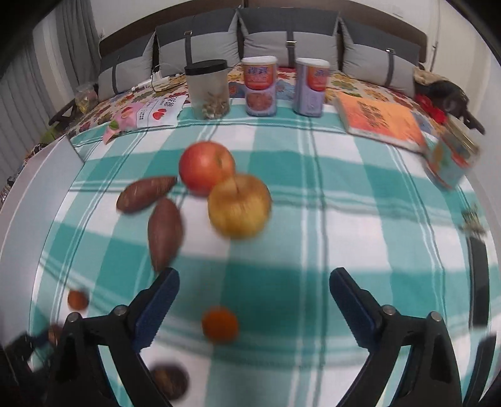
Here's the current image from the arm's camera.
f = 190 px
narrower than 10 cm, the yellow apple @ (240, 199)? Yes.
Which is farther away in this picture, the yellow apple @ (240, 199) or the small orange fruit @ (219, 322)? The yellow apple.
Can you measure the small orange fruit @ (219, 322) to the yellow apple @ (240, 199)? 10.8 cm.
